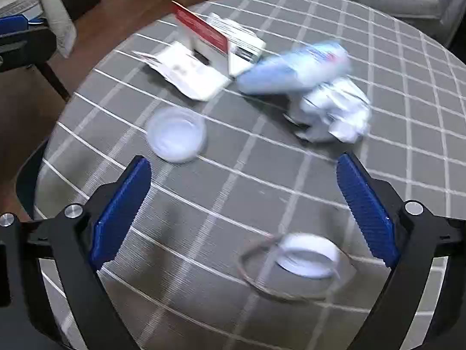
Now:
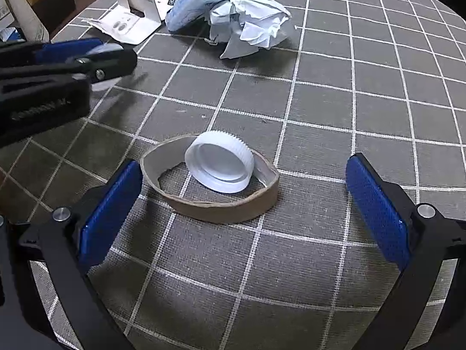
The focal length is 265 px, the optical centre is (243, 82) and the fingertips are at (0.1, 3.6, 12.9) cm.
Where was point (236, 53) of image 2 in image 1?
[317, 137]
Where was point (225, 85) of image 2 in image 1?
[302, 167]
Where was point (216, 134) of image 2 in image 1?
[313, 240]
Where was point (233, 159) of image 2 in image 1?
[324, 258]
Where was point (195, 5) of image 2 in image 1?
[287, 86]
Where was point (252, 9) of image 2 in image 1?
[344, 101]
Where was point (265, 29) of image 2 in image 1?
[353, 124]
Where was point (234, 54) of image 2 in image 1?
[315, 138]
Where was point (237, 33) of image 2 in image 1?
[324, 122]
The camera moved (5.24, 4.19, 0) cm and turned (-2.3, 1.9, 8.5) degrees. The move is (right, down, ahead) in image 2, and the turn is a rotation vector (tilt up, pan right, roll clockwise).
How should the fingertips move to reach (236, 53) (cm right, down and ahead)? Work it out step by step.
In image 1: (317, 137)
Lens distortion: small
With the camera's turn undone = (317, 137) rotated by (2.3, -1.9, -8.5) degrees = (314, 115)
Parallax in x = 314 − 236 = 78 px
Pixels from centre = 314 − 243 = 71 px
Depth = (focal length × move right − pixels from centre × move ahead) ÷ parallax = (265 × 5.24 − 71 × 0) ÷ 78 = (1388.6 − 0) ÷ 78 = 1388.6 ÷ 78 = 17.8 cm
Right of the camera = (x − centre x) × depth ÷ focal length = (236 − 243) × 17.8 ÷ 265 = -0.5 cm
Down from the camera = (y − centre y) × depth ÷ focal length = (53 − 82) × 17.8 ÷ 265 = -1.9 cm
Offset = (right, down, depth) − fingertips = (-0.5, -1.9, 17.8) − (0.1, 3.6, 12.9) = (-0.6, -5.5, 4.9) cm
Between the fingers? no
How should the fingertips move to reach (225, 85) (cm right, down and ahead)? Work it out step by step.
In image 1: (302, 167)
Lens distortion: small
With the camera's turn undone = (302, 167) rotated by (2.3, -1.9, -8.5) degrees = (303, 146)
Parallax in x = 303 − 225 = 78 px
Pixels from centre = 303 − 243 = 60 px
Depth = (focal length × move right − pixels from centre × move ahead) ÷ parallax = (265 × 5.24 − 60 × 0) ÷ 78 = (1388.6 − 0) ÷ 78 = 1388.6 ÷ 78 = 17.8 cm
Right of the camera = (x − centre x) × depth ÷ focal length = (225 − 243) × 17.8 ÷ 265 = -1.2 cm
Down from the camera = (y − centre y) × depth ÷ focal length = (85 − 82) × 17.8 ÷ 265 = 0.2 cm
Offset = (right, down, depth) − fingertips = (-1.2, 0.2, 17.8) − (0.1, 3.6, 12.9) = (-1.3, -3.4, 4.9) cm
Between the fingers? no
